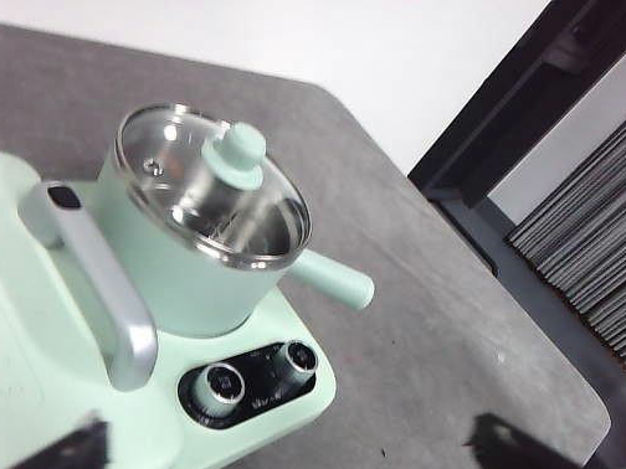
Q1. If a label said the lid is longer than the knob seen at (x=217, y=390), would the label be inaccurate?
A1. no

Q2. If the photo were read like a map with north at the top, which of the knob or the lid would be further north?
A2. the lid

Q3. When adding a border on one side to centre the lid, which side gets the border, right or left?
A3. left

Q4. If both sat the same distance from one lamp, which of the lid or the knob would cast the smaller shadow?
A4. the knob

